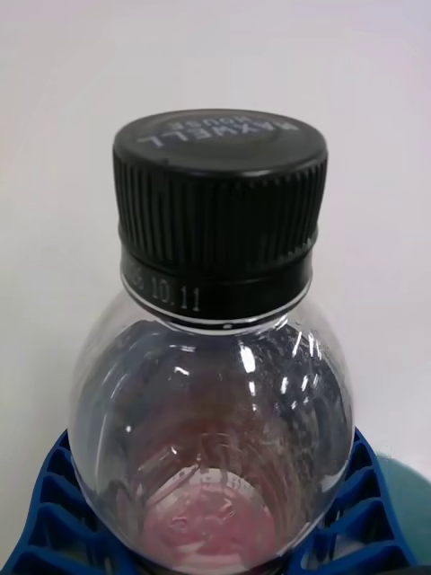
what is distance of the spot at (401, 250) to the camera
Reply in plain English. From the viewpoint of this photo, the spot at (401, 250) is 323 millimetres away.
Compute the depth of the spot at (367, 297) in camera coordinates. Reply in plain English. The distance between the lens and the spot at (367, 297) is 322 millimetres.
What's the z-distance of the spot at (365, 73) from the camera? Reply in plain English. Relative to the camera, the spot at (365, 73) sits at a depth of 243 millimetres.
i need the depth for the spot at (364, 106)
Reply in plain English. The scene depth at the spot at (364, 106) is 250 millimetres.
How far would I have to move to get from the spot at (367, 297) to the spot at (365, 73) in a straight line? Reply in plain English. The 3D distance between the spot at (367, 297) and the spot at (365, 73) comes to 180 millimetres.
